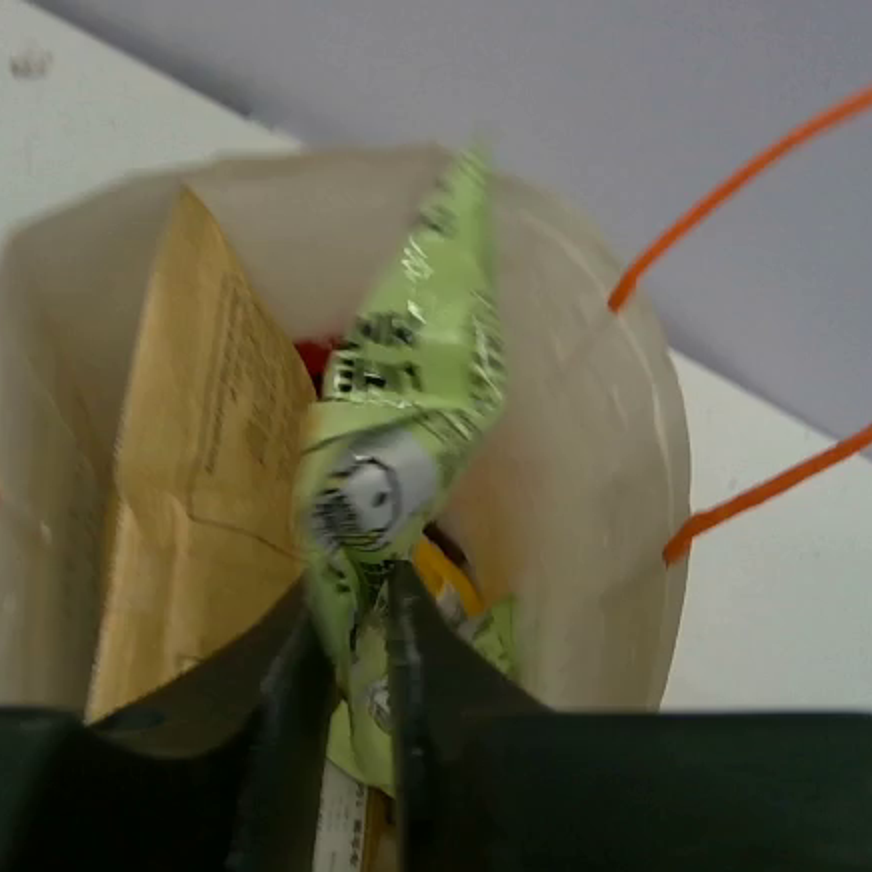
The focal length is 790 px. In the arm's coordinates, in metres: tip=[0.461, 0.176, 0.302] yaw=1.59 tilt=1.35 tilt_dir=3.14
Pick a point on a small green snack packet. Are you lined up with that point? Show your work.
Small green snack packet: at (417, 379)
Going straight down, the gripper lands at: (363, 578)
Error right in the image ≈ 0.006 m
Error up in the image ≈ 0.019 m
Image right, in the arm's axes = (cos(yaw), sin(yaw)) = (cos(1.59), sin(1.59)) = (-0.019, 1.000)
Image up, in the arm's axes = (-sin(yaw), cos(yaw)) = (-1.000, -0.019)
Move = error right × image right + error up × image up = 0.006 × (-0.019, 1.000) + 0.019 × (-1.000, -0.019) = (-0.019, 0.006) m
Goal = tip + move = (0.461, 0.176) + (-0.019, 0.006) = (0.442, 0.182) m
Length of the move = √((-0.019)² + 0.006²) = 0.01992 m
Lined up (within 0.02 m)? 0.01992 < 0.02, so yes
